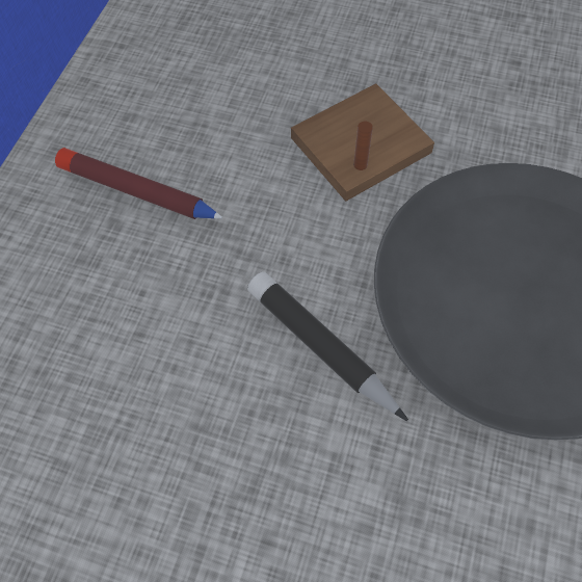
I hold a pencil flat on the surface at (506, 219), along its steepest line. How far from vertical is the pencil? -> ~90 deg
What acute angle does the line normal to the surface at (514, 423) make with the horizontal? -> ~58 deg
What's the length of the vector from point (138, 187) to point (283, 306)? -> ~15 cm
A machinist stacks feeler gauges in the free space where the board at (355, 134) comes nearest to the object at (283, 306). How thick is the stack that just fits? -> ~9 cm
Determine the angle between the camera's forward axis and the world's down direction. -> ~28 deg
